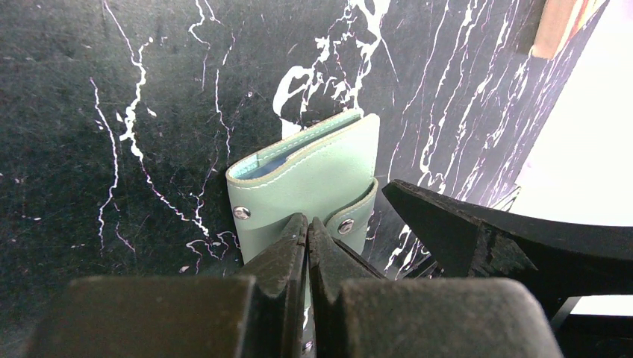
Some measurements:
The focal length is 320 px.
Question: How far into the scene is pixel (260, 97), counting from the camera? No need to be exact. Tell me briefly.
Answer: 12 centimetres or so.

Question: Next, the distance between the grey-green card holder located at (306, 175) and pixel (260, 97). No need to be exact. Tell me briefly.
Answer: Estimated: 4 centimetres.

Question: The grey-green card holder located at (306, 175) or pixel (19, 242), farther from camera? Tell me briefly.
Answer: The grey-green card holder located at (306, 175).

Question: Which is closest to the camera between pixel (523, 176) and pixel (27, 215)? Tell me briefly.
Answer: I'd say pixel (27, 215).

Question: Can you tell me which is farther away, pixel (204, 62) or pixel (335, 102)? Tell me briefly.
Answer: The farther one is pixel (335, 102).

Question: Work out how far pixel (224, 54) is from the camera's viewpoint. No need to be exact. Tell me briefly.
Answer: Depth: 10 centimetres.

